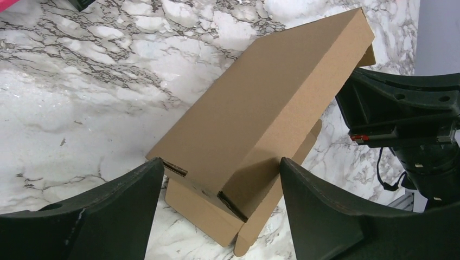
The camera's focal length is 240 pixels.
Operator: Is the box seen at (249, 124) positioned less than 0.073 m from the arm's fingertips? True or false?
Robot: true
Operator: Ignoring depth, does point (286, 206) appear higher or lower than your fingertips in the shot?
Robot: lower
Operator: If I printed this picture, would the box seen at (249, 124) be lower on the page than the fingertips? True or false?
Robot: false
